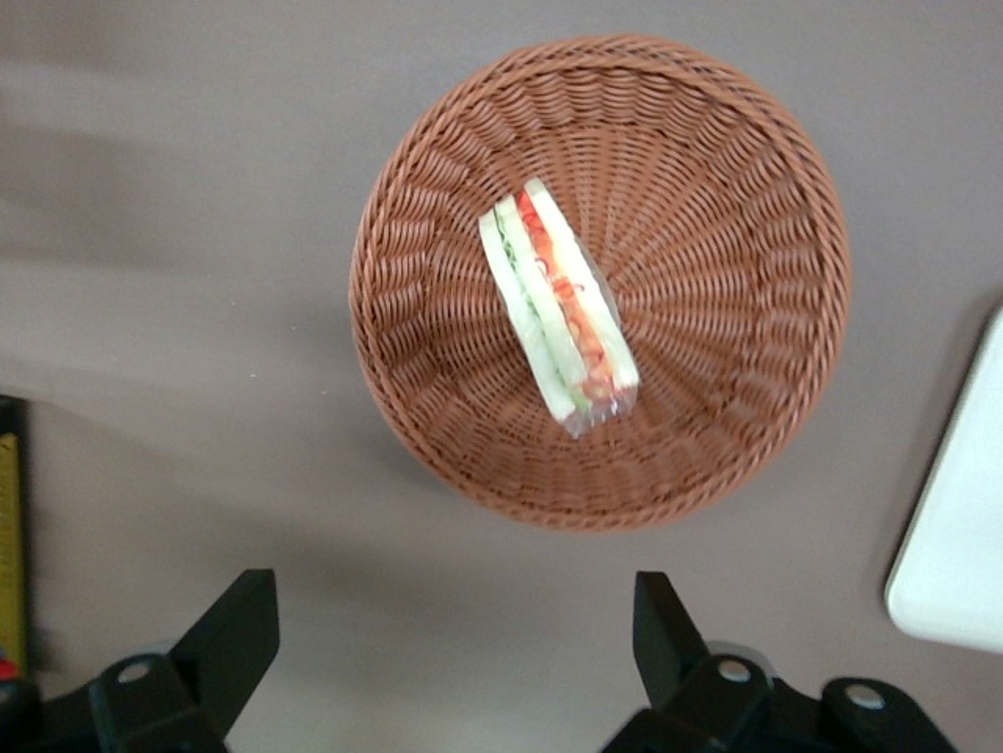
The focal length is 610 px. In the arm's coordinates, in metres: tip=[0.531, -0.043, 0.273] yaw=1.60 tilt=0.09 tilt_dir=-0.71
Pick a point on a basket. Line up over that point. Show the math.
Basket: at (737, 361)
Spot straight below the gripper: (508, 373)
Gap right in the picture: about 0.153 m
Gap up in the picture: about 0.008 m
Picture right, in the arm's axes = (cos(yaw), sin(yaw)) = (cos(1.60), sin(1.60)) = (-0.029, 1.000)
Picture up, in the arm's axes = (-sin(yaw), cos(yaw)) = (-1.000, -0.029)
Move = gap right * picture right + gap up * picture up = 0.153 * (-0.029, 1.000) + 0.008 * (-1.000, -0.029) = (-0.012, 0.153) m
Goal = tip + move = (0.531, -0.043) + (-0.012, 0.153) = (0.519, 0.110) m
Length of the move = sqrt((-0.012)^2 + 0.153^2) = 0.153 m
Already lined up (within 0.02 m)? 0.153 >= 0.02, so no
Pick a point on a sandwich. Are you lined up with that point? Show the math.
Sandwich: at (557, 306)
Spot straight below the gripper: (508, 373)
Gap right in the picture: about 0.030 m
Gap up in the picture: about 0.054 m
Picture right, in the arm's axes = (cos(yaw), sin(yaw)) = (cos(1.60), sin(1.60)) = (-0.029, 1.000)
Picture up, in the arm's axes = (-sin(yaw), cos(yaw)) = (-1.000, -0.029)
Move = gap right * picture right + gap up * picture up = 0.030 * (-0.029, 1.000) + 0.054 * (-1.000, -0.029) = (-0.055, 0.028) m
Goal = tip + move = (0.531, -0.043) + (-0.055, 0.028) = (0.476, -0.015) m
Length of the move = sqrt((-0.055)^2 + 0.028^2) = 0.062 m
Lined up (within 0.02 m)? 0.062 >= 0.02, so no
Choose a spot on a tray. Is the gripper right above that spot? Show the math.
Tray: at (956, 535)
Spot straight below the gripper: (508, 373)
Gap right in the picture: about 0.326 m
Gap up in the picture: about -0.125 m
Picture right, in the arm's axes = (cos(yaw), sin(yaw)) = (cos(1.60), sin(1.60)) = (-0.029, 1.000)
Picture up, in the arm's axes = (-sin(yaw), cos(yaw)) = (-1.000, -0.029)
Move = gap right * picture right + gap up * picture up = 0.326 * (-0.029, 1.000) + (-0.125) * (-1.000, -0.029) = (0.116, 0.330) m
Goal = tip + move = (0.531, -0.043) + (0.116, 0.330) = (0.647, 0.287) m
Length of the move = sqrt(0.116^2 + 0.330^2) = 0.350 m
Lined up (within 0.02 m)? 0.350 >= 0.02, so no
